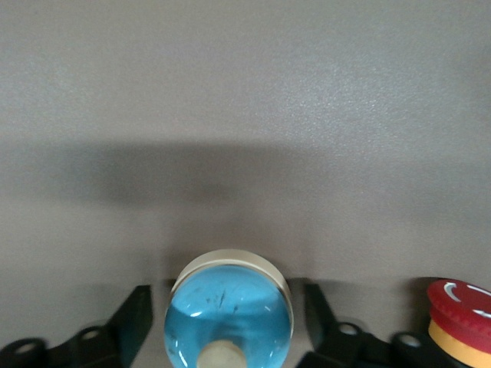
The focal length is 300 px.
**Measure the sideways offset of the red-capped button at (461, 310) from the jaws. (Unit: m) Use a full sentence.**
The sideways correction needed to align the end effector with the red-capped button at (461, 310) is 0.097 meters right.

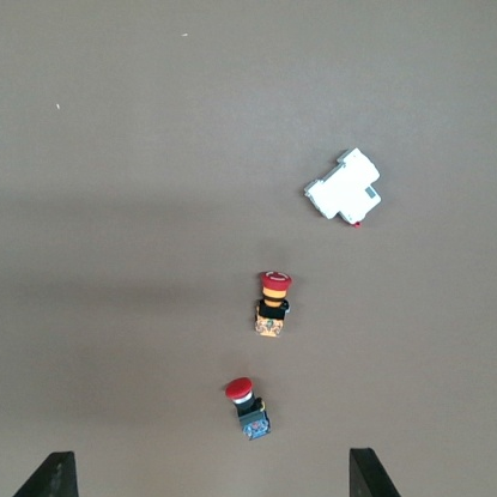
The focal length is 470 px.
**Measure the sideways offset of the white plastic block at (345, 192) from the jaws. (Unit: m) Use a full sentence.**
The sideways correction needed to align the end effector with the white plastic block at (345, 192) is 0.131 meters right.

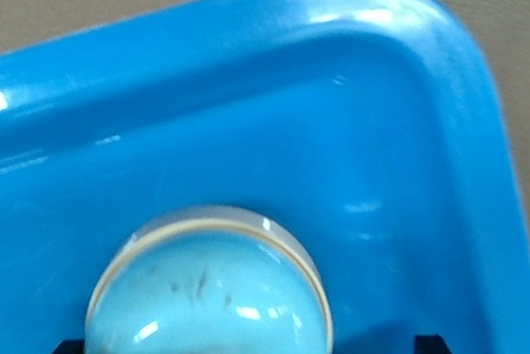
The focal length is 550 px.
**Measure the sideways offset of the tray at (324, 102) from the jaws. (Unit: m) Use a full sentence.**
The sideways correction needed to align the end effector with the tray at (324, 102) is 0.020 meters right.

